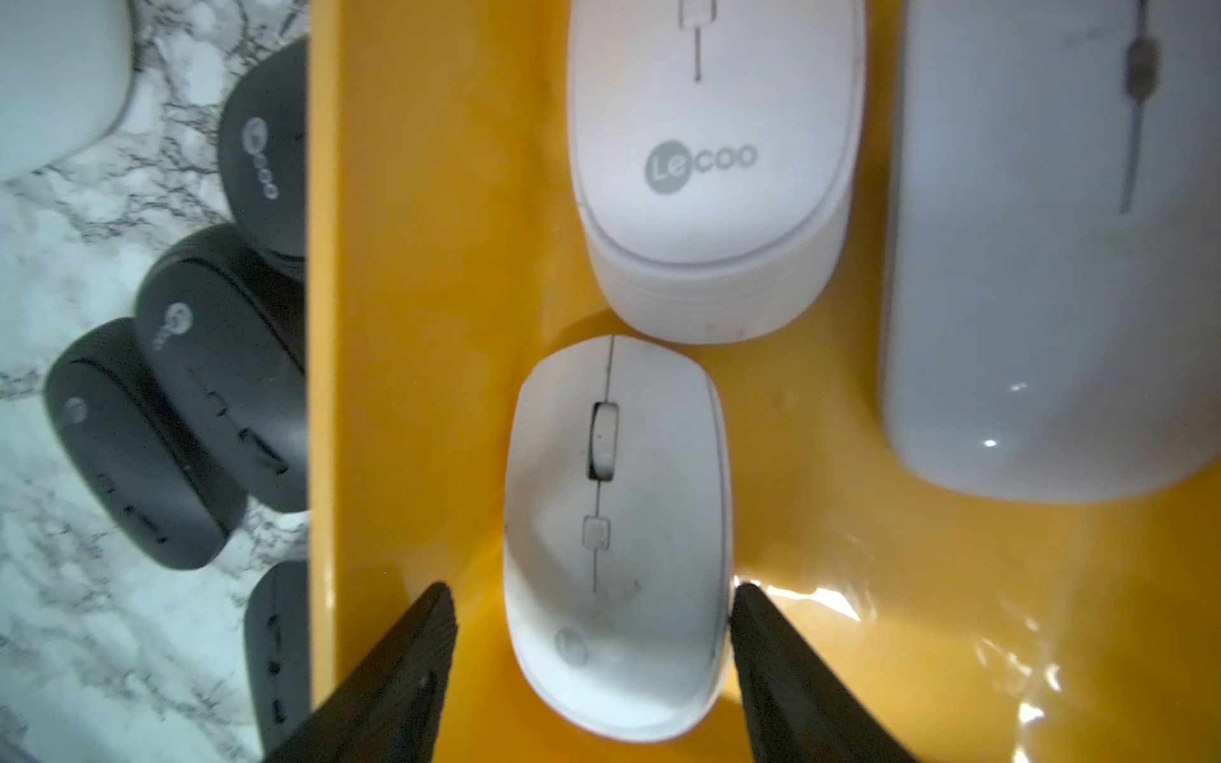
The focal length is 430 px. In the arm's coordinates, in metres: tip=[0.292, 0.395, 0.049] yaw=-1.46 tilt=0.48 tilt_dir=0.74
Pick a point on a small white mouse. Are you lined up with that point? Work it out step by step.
Small white mouse: at (618, 529)
Spot straight below the gripper: (598, 616)
Offset right in the picture ≈ 0.005 m
Offset up in the picture ≈ 0.021 m
Picture right, in the arm's axes = (cos(yaw), sin(yaw)) = (cos(-1.46), sin(-1.46)) = (0.111, -0.994)
Picture up, in the arm's axes = (-sin(yaw), cos(yaw)) = (0.994, 0.111)
Move = offset right * picture right + offset up * picture up = 0.005 * (0.111, -0.994) + 0.021 * (0.994, 0.111) = (0.021, -0.003) m
Goal = tip + move = (0.292, 0.395) + (0.021, -0.003) = (0.313, 0.392) m
Distance to move = sqrt(0.021^2 + (-0.003)^2) = 0.021 m
Lined up (within 0.02 m)? 0.021 >= 0.02, so no
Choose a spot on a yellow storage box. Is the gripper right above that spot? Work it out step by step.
Yellow storage box: at (409, 329)
Spot straight below the gripper: (598, 616)
Offset right in the picture ≈ -0.033 m
Offset up in the picture ≈ 0.059 m
Picture right, in the arm's axes = (cos(yaw), sin(yaw)) = (cos(-1.46), sin(-1.46)) = (0.111, -0.994)
Picture up, in the arm's axes = (-sin(yaw), cos(yaw)) = (0.994, 0.111)
Move = offset right * picture right + offset up * picture up = -0.033 * (0.111, -0.994) + 0.059 * (0.994, 0.111) = (0.055, 0.039) m
Goal = tip + move = (0.292, 0.395) + (0.055, 0.039) = (0.347, 0.434) m
Distance to move = sqrt(0.055^2 + 0.039^2) = 0.067 m
Lined up (within 0.02 m)? 0.067 >= 0.02, so no
